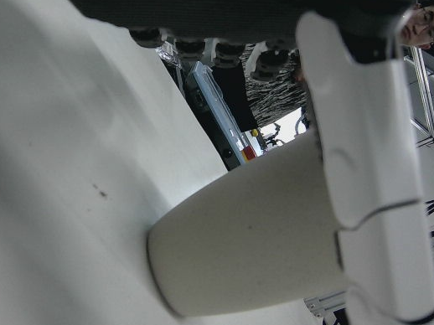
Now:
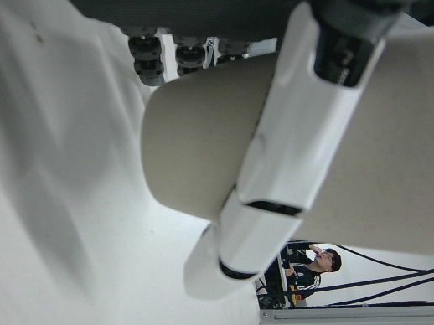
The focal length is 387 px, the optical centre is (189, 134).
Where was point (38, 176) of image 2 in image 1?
[146, 307]
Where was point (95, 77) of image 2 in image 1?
[138, 189]
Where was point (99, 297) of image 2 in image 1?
out of view
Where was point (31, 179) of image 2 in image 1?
[144, 314]
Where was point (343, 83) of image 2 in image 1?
moved
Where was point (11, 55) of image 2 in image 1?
[96, 225]
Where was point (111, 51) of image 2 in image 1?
[137, 155]
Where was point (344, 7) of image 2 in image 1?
on the gripper
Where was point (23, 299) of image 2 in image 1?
out of view
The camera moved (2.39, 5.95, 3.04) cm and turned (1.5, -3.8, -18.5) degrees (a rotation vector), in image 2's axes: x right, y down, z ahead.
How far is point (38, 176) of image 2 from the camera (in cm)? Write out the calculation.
In image 1: (146, 307)
Lens distortion: small
Corrected for the turn = (146, 307) rotated by (-1.5, 3.8, 18.5) degrees = (117, 299)
Parallax in y = 299 - 176 = 123 px
Pixels from centre = 299 - 134 = 165 px
Depth = (focal length * move down - pixels from centre * move ahead) / parallax = (387 * 5.95 - 165 * 3.04) / 123 = (2302.65 - 501.6) / 123 = 1801.05 / 123 = 14.6 cm
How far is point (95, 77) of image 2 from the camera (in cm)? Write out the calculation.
In image 1: (138, 189)
Lens distortion: small
Corrected for the turn = (138, 189) rotated by (-1.5, 3.8, 18.5) degrees = (147, 184)
Parallax in y = 184 - 77 = 107 px
Pixels from centre = 184 - 134 = 50 px
Depth = (focal length * move down - pixels from centre * move ahead) / parallax = (387 * 5.95 - 50 * 3.04) / 107 = (2302.65 - 152) / 107 = 2150.65 / 107 = 20.1 cm
